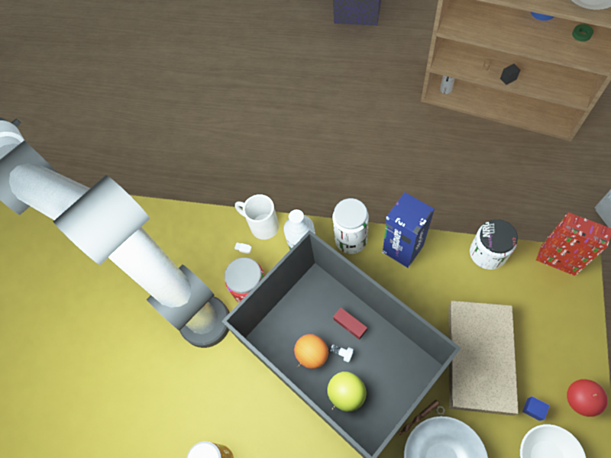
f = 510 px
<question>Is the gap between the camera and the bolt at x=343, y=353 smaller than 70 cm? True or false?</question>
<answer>false</answer>
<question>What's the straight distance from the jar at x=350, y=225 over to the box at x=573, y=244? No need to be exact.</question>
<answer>46 cm</answer>
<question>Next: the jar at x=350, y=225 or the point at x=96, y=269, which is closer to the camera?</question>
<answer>the jar at x=350, y=225</answer>
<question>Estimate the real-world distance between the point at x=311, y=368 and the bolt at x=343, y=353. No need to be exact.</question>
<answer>8 cm</answer>
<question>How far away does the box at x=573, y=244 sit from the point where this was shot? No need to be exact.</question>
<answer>105 cm</answer>
